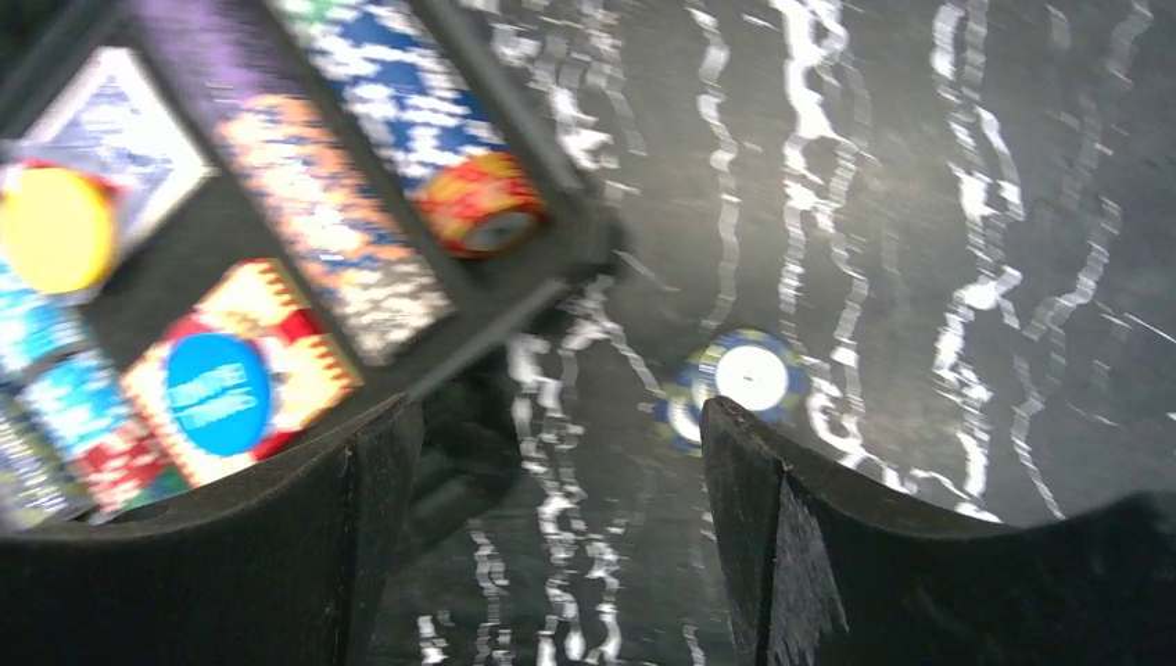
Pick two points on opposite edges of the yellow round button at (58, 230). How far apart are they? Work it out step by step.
Physical size ≈ 5.0 cm
Endpoints: (58, 168), (58, 293)
Apparent size = 293 - 168 = 125 px
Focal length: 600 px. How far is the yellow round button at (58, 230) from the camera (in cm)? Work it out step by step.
Distance = focal length × physical size / apparent size = 600 × 5.0 / 125 = 24.0 cm
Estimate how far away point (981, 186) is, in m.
0.23
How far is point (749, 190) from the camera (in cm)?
25.3
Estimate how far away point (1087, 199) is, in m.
0.23
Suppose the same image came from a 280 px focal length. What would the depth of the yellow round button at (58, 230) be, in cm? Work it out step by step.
Distance = focal length × physical size / apparent size = 280 × 5.0 / 125 = 11.2 cm
